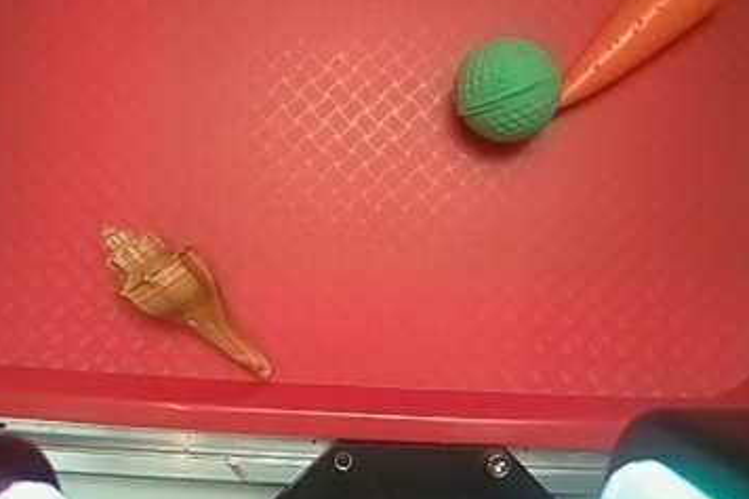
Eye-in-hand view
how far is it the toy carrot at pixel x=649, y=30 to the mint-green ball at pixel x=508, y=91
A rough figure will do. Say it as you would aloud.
three inches
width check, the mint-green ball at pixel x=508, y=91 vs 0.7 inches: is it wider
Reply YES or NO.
YES
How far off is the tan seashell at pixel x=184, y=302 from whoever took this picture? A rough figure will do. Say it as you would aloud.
eleven inches
